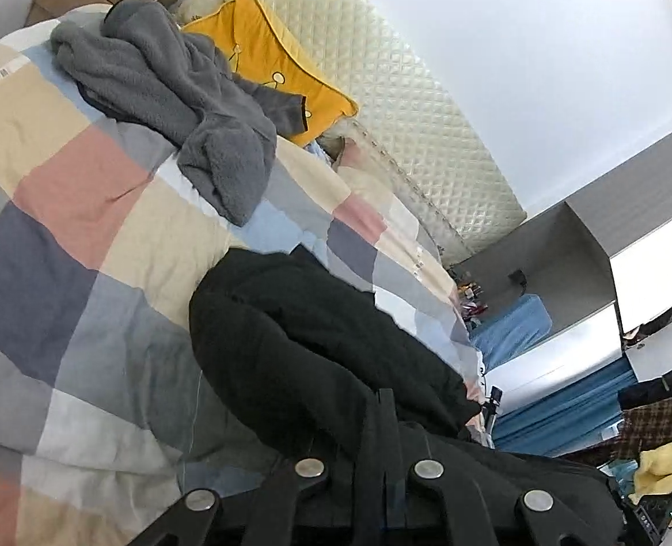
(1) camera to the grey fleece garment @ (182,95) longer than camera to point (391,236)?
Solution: No
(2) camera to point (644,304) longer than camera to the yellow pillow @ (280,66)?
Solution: Yes
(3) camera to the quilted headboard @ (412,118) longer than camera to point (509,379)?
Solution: No
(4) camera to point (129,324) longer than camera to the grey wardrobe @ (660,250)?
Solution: No
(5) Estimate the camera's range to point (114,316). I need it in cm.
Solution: Looks like 36.0 centimetres.
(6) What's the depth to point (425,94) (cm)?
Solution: That's 123.4 centimetres.
